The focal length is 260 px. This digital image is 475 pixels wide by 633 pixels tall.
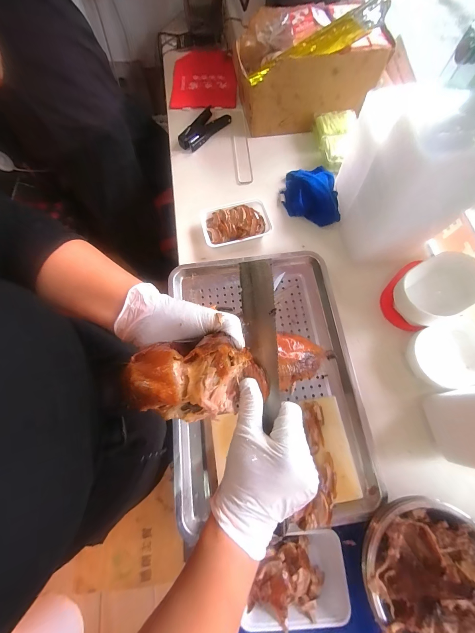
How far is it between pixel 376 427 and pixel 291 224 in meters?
0.486

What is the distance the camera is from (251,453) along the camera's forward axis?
0.241m

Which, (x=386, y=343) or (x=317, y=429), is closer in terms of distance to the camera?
(x=317, y=429)

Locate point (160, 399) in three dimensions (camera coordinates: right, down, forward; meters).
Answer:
(-0.061, 0.065, 0.209)

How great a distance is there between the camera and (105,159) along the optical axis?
2.480 feet

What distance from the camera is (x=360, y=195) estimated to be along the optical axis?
1.736 ft

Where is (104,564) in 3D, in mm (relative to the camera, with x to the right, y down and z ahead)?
(-519, 961, 1056)

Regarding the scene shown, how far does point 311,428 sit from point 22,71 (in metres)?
0.956

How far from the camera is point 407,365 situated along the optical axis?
0.532 metres

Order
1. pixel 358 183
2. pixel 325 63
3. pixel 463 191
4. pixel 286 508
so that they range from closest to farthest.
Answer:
pixel 286 508 → pixel 463 191 → pixel 358 183 → pixel 325 63

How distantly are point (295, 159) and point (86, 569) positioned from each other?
1.640m

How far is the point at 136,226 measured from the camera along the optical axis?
1.240m

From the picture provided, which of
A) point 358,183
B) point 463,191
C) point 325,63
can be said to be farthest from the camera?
point 325,63

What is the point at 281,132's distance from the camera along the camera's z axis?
731 mm

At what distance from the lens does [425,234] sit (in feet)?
1.698

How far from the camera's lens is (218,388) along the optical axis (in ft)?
0.742

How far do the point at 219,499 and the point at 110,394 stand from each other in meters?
0.172

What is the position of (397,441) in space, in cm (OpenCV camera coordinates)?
(27.0, 21.0, 44.6)

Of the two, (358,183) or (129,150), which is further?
(129,150)

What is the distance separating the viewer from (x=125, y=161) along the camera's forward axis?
77.3 cm

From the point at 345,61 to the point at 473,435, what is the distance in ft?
2.556

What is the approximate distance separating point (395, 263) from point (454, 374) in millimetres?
255

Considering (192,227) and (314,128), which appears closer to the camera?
(192,227)
